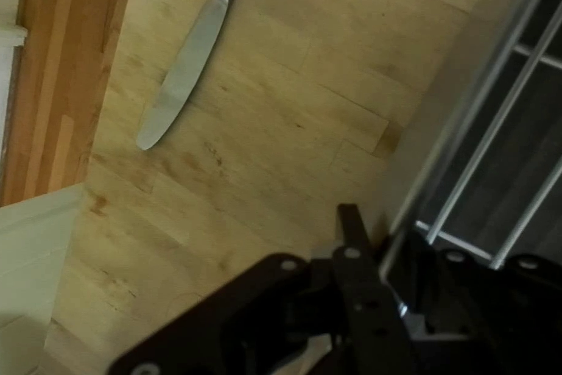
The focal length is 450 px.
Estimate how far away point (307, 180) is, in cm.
29.9
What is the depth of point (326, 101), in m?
0.280
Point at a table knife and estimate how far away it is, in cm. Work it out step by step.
Position in the image: (187, 75)
Edges: (179, 50), (206, 64)
Apparent size = sqrt((206 - 179)^2 + (64 - 50)^2) = 30 px
Physical size ≈ 2.2 cm
Depth = focal length * physical size / apparent size = 450 * 2.2 / 30 = 33.0 cm
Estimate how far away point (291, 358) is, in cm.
12.0
